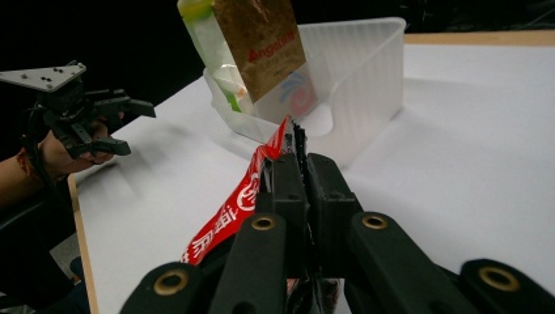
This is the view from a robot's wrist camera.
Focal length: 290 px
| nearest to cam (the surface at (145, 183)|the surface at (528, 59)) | the surface at (528, 59) |
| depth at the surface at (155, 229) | 317 mm |
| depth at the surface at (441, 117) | 283 mm |
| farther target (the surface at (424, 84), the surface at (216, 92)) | the surface at (216, 92) |
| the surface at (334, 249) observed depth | 79 mm |
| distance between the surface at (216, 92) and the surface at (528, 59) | 365 mm |
